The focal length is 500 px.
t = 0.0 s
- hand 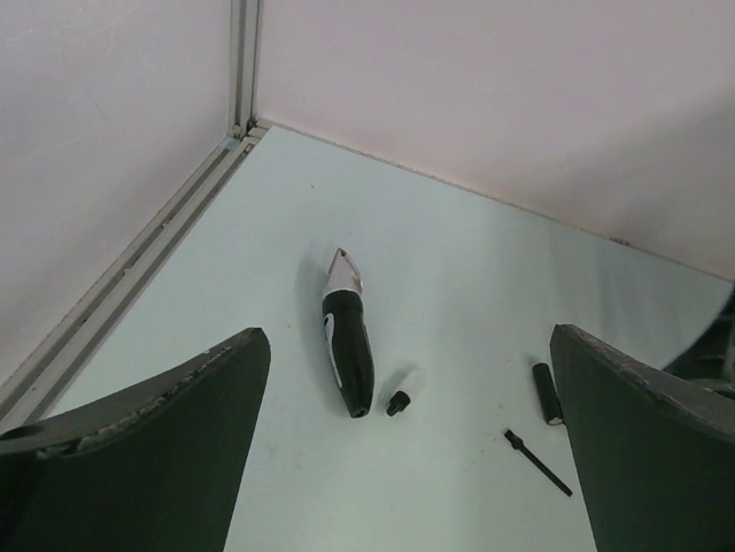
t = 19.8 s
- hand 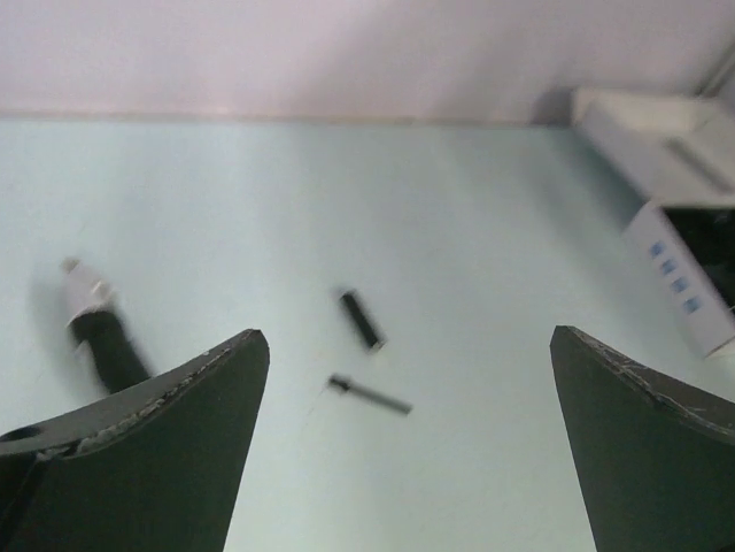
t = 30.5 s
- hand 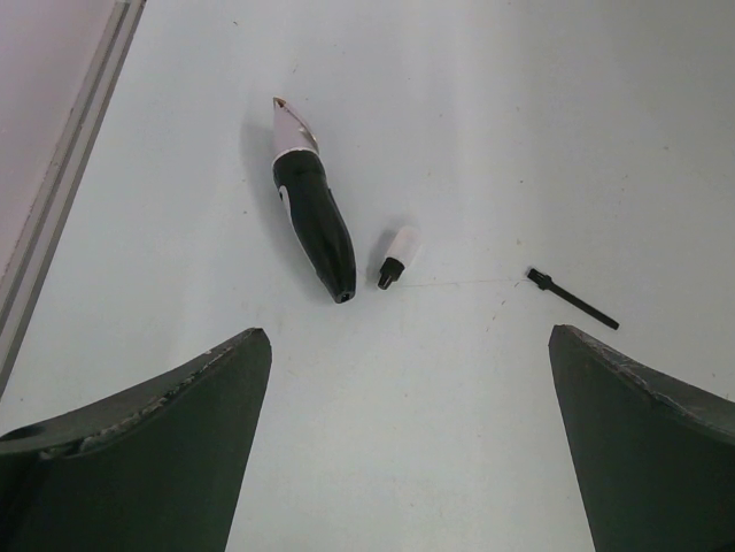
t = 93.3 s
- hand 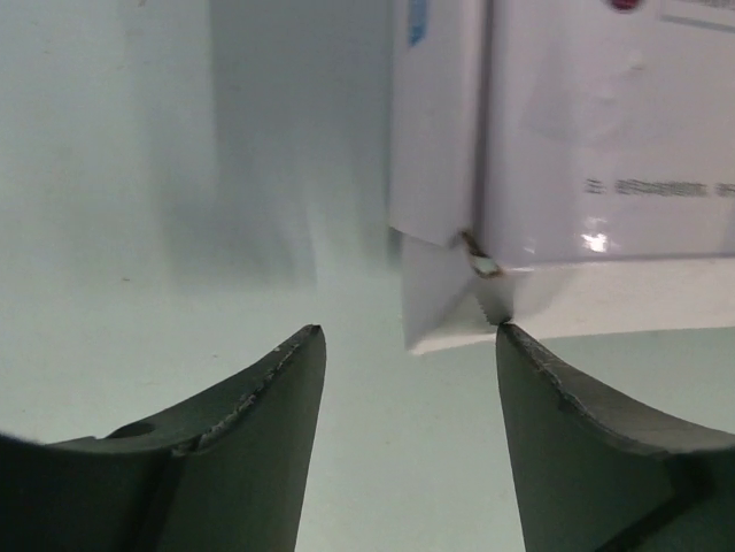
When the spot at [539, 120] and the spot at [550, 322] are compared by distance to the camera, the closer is the spot at [539, 120].
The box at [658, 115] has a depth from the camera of 11 centimeters.
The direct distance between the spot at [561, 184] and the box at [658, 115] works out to 3 centimeters.
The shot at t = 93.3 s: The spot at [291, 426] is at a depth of 11 centimeters.
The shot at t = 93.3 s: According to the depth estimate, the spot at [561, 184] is 11 centimeters from the camera.
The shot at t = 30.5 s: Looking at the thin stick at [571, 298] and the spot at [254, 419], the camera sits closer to the spot at [254, 419].
